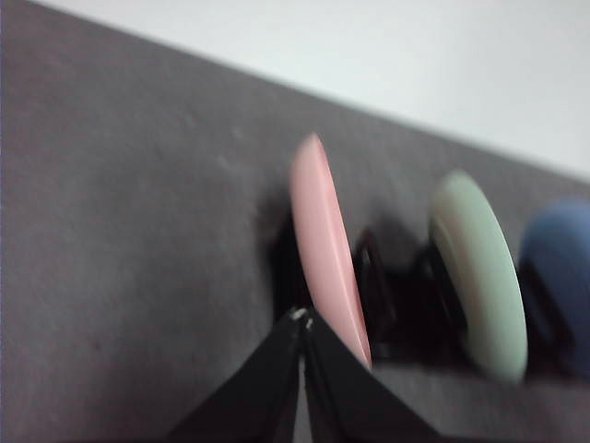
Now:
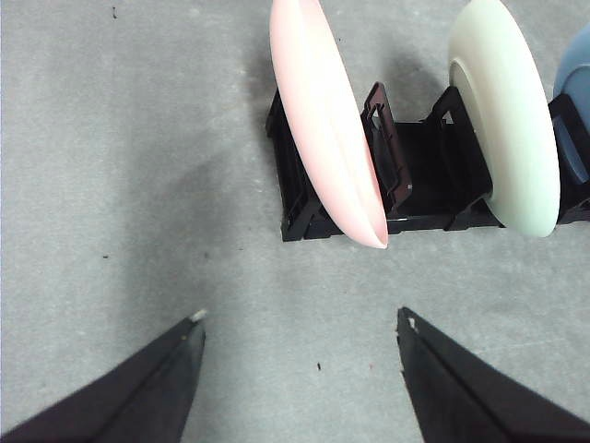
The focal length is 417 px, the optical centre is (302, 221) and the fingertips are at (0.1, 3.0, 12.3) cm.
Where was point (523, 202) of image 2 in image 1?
[495, 339]
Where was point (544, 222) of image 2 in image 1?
[514, 361]
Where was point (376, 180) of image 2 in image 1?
[361, 309]
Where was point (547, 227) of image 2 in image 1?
[517, 365]
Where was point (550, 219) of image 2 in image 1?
[520, 358]
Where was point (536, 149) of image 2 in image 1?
[505, 296]
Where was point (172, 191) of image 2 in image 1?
[176, 297]
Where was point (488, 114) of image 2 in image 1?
[462, 263]
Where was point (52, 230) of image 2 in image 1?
[54, 313]
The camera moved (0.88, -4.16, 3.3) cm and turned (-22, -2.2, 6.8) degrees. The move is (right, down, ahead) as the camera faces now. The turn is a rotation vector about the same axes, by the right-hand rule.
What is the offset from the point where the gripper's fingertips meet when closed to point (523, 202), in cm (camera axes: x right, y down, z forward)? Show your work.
Match in image 1: (495, 339)
Lens distortion: small
With the camera's turn undone = (495, 339) rotated by (22, 2.2, -6.8) degrees = (513, 152)
Shift in y = 152 - 202 = -50 px
Pixels from centre = 152 - 221 = -69 px
Depth = (focal length * move down - pixels from centre * move ahead) / shift = (417 * (-4.16) - (-69) * 3.3) / (-50) = (-1734.72 - (-227.7)) / (-50) = -1507.02 / (-50) = 30.1 cm
Right of the camera = (x - centre x) * depth / focal length = (523 - 302) * 30.1 / 417 = 16.0 cm
Down from the camera = (y - centre y) * depth / focal length = (202 - 221) * 30.1 / 417 = -1.4 cm
From the fingertips = (right, down, depth) - fingertips = (16.0, -1.4, 30.1) - (0.1, 3.0, 12.3) = (15.9, -4.4, 17.8) cm
Would closing now pinch that exact spot? no
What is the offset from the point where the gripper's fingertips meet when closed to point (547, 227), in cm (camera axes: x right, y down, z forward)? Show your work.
Match in image 1: (517, 365)
Lens distortion: small
With the camera's turn undone = (517, 365) rotated by (22, 2.2, -6.8) degrees = (534, 175)
Shift in y = 175 - 227 = -52 px
Pixels from centre = 175 - 221 = -46 px
Depth = (focal length * move down - pixels from centre * move ahead) / shift = (417 * (-4.16) - (-46) * 3.3) / (-52) = (-1734.72 - (-151.8)) / (-52) = -1582.92 / (-52) = 30.4 cm
Right of the camera ~ 17.7 cm
Down from the camera ~ 0.4 cm
From the fingertips = (right, down, depth) - fingertips = (17.7, 0.4, 30.4) - (0.1, 3.0, 12.3) = (17.6, -2.6, 18.1) cm
Would closing now pinch that exact spot? no
